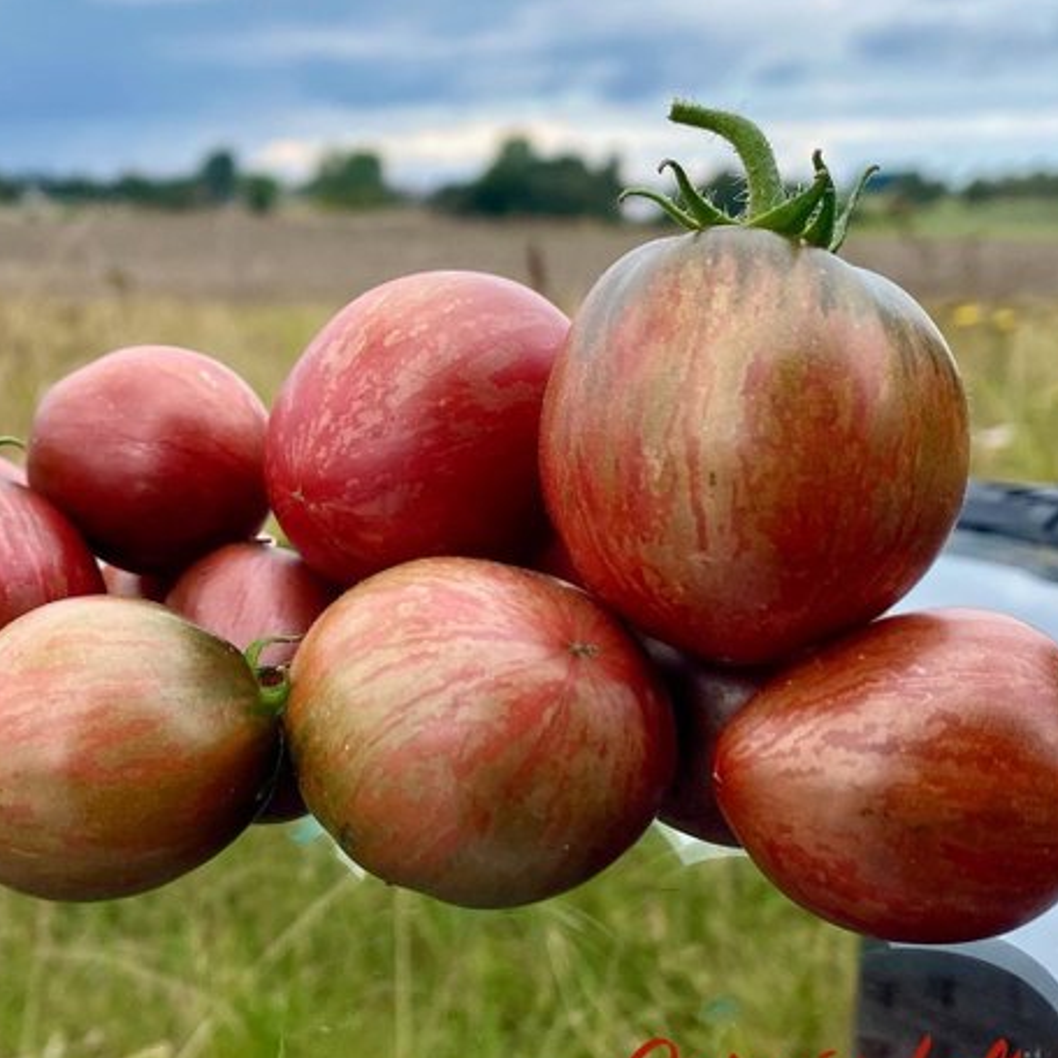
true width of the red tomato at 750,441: 5.0 centimetres
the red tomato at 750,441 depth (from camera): 29.0 centimetres
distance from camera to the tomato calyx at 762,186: 30.7 centimetres
